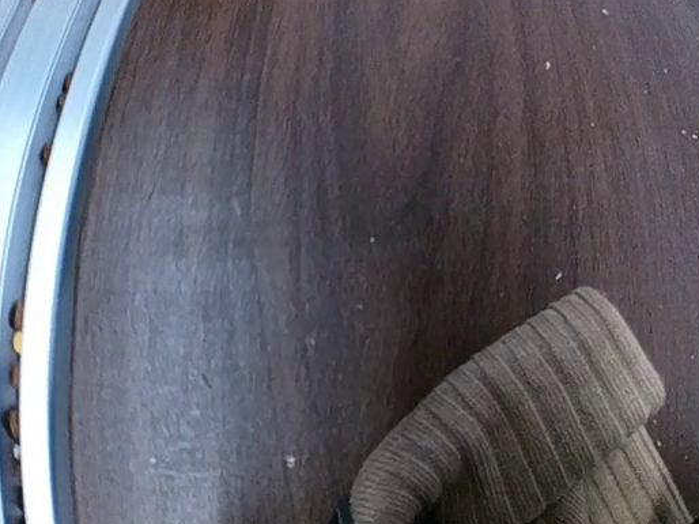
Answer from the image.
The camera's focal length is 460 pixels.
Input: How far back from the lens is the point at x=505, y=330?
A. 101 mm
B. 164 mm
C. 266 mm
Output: A
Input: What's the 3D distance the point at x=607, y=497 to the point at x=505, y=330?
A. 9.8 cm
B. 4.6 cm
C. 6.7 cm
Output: B
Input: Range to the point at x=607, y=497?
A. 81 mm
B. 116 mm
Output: A
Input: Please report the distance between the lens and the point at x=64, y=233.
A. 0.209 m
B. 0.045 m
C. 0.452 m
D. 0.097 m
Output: D
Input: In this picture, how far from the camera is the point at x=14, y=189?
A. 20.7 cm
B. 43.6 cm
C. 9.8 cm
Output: C
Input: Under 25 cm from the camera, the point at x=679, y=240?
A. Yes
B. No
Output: A
